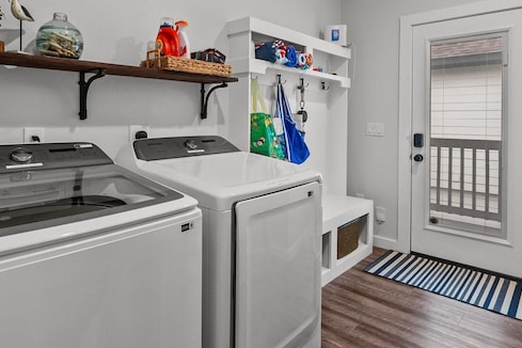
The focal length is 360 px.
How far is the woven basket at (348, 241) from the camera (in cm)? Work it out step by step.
Edge pixels: (363, 217), (337, 259)
True size ~ 38.6 cm
Size in pixels = sqrt((363 - 337)**2 + (259 - 217)**2) = 49 px
Depth = focal length * true size / size in pixels = 360 * 38.6 / 49 = 283.6 cm
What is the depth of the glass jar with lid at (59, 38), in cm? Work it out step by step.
Edge pixels: (35, 40), (83, 40)
True size ~ 19.4 cm
Size in pixels = 83 - 35 = 48 px
Depth = focal length * true size / size in pixels = 360 * 19.4 / 48 = 145.5 cm
